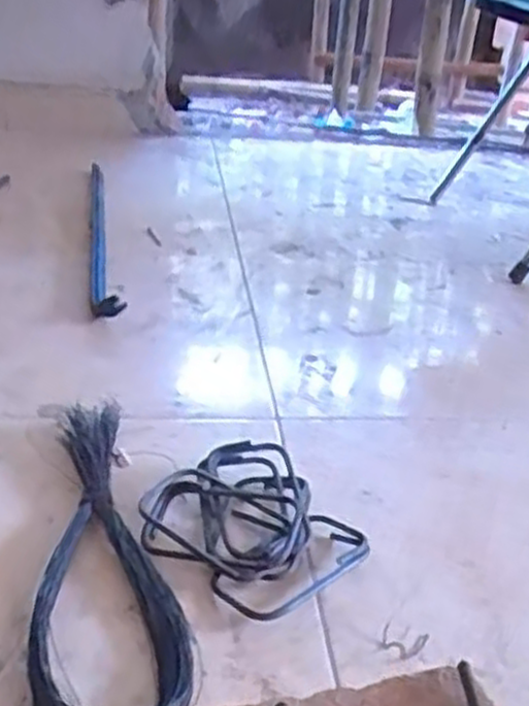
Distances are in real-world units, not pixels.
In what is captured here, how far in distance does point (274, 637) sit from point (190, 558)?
104mm

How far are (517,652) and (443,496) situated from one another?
0.657 feet

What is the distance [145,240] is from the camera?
133.6cm

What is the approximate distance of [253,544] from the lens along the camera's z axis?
0.754 meters

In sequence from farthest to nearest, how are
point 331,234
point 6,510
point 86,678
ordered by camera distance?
point 331,234
point 6,510
point 86,678

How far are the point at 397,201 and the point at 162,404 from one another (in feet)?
2.876

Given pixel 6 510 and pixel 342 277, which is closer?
pixel 6 510

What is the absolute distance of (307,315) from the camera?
1.182 metres

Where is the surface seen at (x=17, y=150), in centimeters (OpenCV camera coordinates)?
(-50.2, -41.0, 166.8)

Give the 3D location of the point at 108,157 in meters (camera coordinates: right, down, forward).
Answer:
(-0.316, -0.397, 1.666)

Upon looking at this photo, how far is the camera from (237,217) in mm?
1445

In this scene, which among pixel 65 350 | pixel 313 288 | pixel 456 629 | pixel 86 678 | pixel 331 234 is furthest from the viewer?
pixel 331 234

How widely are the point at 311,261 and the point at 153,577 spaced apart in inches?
29.58

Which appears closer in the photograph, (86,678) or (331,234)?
(86,678)

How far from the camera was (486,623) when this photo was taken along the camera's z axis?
701 millimetres

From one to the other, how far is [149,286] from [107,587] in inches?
22.93

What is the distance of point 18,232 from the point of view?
4.495ft

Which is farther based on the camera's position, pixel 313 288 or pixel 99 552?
pixel 313 288

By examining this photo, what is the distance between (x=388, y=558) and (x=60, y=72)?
4.044ft

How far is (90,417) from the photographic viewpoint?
85.5 cm

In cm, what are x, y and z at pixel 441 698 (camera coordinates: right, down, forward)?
(11.2, 21.8, 51.0)

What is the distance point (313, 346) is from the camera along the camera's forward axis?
1108 mm

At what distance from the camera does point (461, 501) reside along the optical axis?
0.841 m
